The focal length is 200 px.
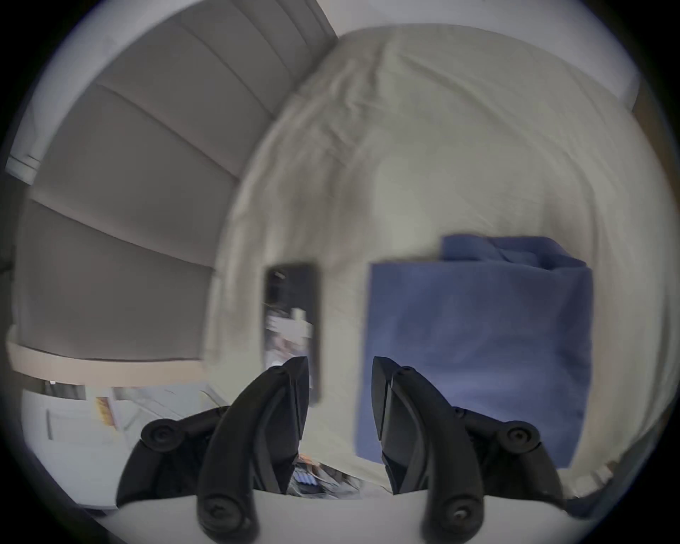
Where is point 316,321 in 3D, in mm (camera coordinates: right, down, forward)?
(-25, 50, 206)

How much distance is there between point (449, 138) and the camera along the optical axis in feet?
0.61

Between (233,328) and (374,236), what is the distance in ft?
0.74

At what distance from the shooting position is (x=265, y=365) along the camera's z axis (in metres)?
0.22

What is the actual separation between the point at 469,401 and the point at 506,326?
71mm

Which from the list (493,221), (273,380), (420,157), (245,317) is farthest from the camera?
(245,317)

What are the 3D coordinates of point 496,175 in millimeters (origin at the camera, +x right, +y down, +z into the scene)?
(172, -107, 160)

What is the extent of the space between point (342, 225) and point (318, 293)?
79 millimetres

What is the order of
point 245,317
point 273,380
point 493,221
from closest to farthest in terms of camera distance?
point 273,380
point 493,221
point 245,317

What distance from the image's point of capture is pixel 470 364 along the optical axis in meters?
0.13

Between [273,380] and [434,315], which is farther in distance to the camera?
[434,315]

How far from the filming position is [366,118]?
236 mm

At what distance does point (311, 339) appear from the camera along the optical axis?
0.663ft

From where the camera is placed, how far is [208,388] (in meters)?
0.26

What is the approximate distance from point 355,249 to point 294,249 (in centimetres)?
7.6

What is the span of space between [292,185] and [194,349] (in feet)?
1.01

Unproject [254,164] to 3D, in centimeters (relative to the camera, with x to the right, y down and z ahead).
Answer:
(-15.2, -19.2, 30.4)

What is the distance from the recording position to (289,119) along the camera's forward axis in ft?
0.99

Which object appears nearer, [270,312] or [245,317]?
[270,312]

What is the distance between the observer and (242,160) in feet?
0.97

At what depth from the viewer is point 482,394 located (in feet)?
0.40

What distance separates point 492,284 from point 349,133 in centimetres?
25.8

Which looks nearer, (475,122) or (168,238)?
(475,122)
